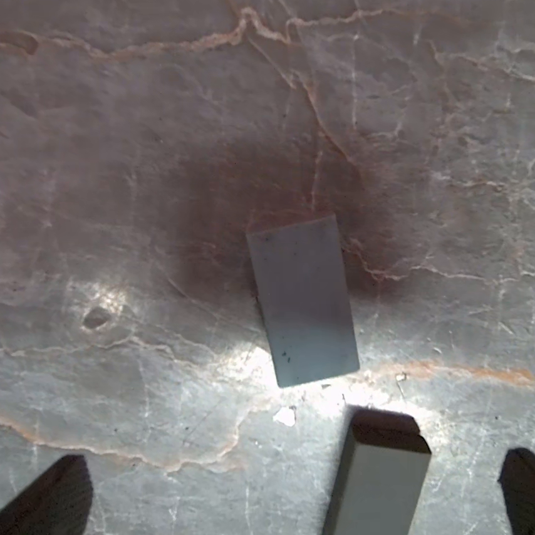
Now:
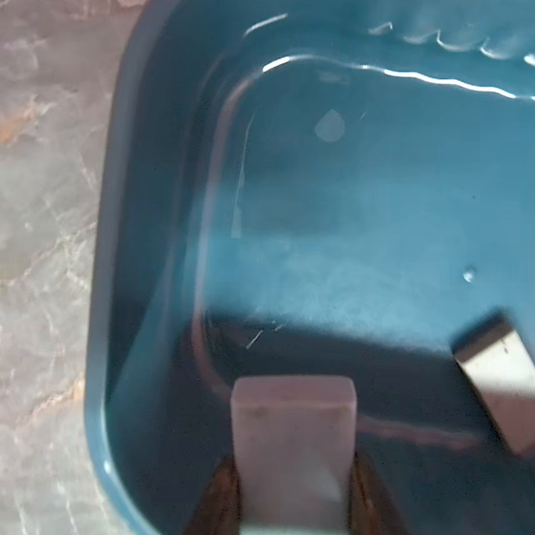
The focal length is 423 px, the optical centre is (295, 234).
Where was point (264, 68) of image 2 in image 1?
out of view
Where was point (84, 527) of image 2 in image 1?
out of view
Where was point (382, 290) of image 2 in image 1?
out of view
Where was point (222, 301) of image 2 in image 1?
out of view
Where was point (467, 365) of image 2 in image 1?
out of view
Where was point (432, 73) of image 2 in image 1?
out of view
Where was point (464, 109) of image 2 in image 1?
out of view
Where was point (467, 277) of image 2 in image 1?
out of view
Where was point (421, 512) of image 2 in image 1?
out of view
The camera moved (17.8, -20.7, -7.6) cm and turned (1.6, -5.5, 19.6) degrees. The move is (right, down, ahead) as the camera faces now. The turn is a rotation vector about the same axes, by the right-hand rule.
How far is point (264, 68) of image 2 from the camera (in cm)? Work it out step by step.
Same point in image 1: out of view, so can't triangulate
Depth by eye ≈ 15.1 cm
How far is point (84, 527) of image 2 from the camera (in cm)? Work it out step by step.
Same point in image 1: out of view, so can't triangulate
Depth by eye ≈ 18.6 cm
